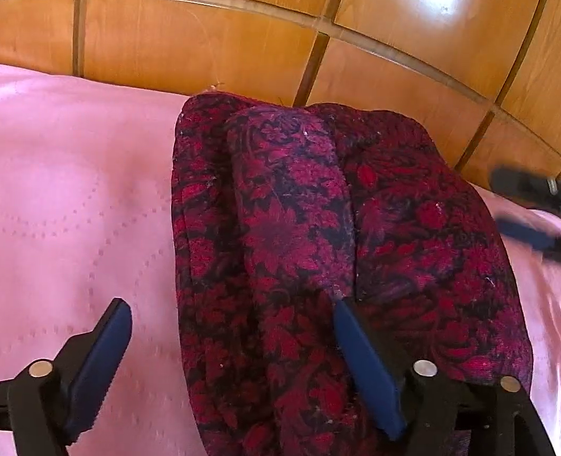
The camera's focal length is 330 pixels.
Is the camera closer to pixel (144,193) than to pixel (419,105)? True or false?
True
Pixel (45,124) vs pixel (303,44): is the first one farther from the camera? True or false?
False
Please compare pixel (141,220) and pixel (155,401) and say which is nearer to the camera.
Pixel (155,401)
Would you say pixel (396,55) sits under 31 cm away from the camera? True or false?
False
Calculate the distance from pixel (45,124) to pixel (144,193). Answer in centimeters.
17.3 cm
